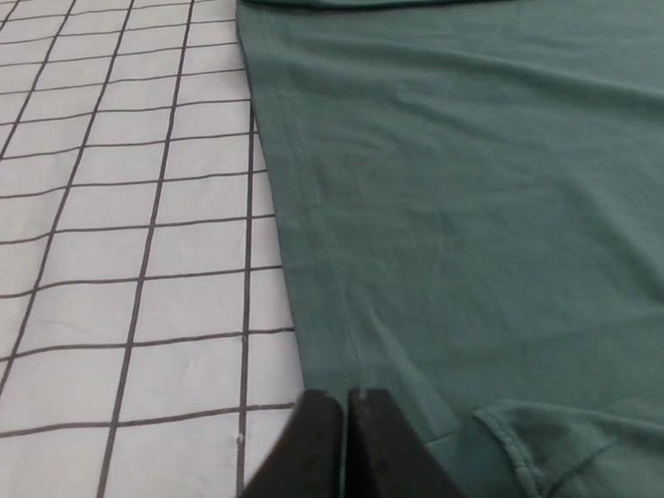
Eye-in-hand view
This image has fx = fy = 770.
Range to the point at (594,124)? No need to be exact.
0.42 metres.

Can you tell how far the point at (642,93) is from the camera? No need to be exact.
0.43 metres.

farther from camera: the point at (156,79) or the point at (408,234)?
The point at (156,79).

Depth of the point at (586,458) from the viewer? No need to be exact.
0.26 metres.

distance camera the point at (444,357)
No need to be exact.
0.30 metres.

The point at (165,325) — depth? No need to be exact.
0.33 metres.

